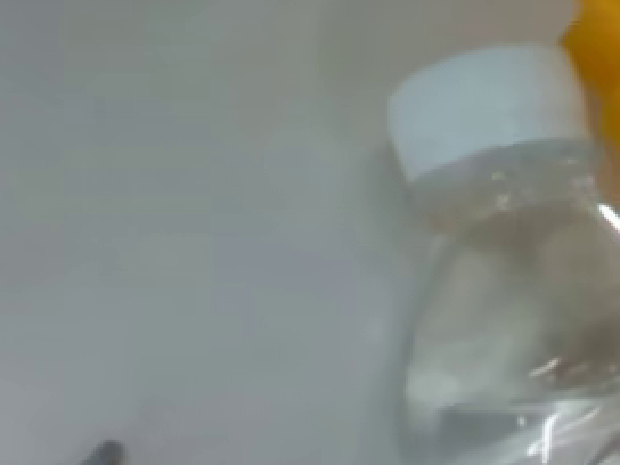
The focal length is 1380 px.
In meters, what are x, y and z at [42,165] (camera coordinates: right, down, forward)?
(-0.047, -0.012, 0.246)

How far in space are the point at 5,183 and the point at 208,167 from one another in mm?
35

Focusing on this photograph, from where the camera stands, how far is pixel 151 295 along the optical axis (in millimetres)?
242

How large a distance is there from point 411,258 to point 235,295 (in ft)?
0.105

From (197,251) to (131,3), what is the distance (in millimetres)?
48

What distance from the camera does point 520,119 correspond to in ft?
0.724

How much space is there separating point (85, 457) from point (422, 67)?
0.092 m

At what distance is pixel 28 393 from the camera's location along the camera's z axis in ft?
0.778

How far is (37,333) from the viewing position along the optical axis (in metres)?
0.239

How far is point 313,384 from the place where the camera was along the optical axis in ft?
0.791

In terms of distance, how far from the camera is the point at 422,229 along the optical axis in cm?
24.8

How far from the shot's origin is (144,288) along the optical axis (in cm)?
24.2

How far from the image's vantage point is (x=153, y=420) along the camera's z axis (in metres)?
0.238

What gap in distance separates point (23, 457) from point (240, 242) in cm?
5.1

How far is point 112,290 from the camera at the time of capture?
24.2cm

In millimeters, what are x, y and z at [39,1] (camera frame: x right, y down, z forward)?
(-49, -42, 253)

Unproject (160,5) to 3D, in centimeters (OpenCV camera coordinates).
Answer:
(-2.8, -4.2, 25.4)

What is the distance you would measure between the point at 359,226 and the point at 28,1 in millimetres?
73
